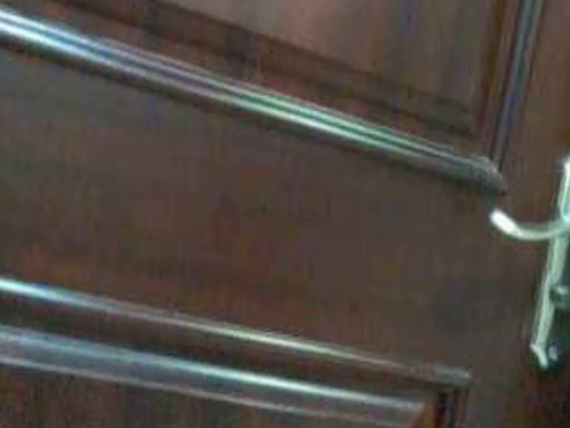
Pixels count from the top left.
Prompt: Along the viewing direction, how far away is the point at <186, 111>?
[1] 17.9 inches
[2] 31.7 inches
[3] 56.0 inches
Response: 1

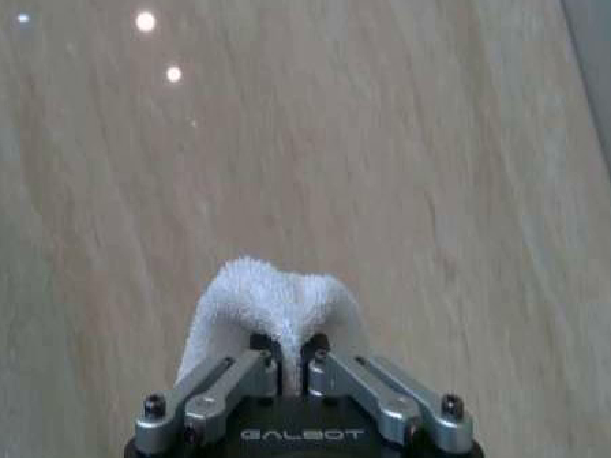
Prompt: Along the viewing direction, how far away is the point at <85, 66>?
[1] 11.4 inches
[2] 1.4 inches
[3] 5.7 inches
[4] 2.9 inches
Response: 1

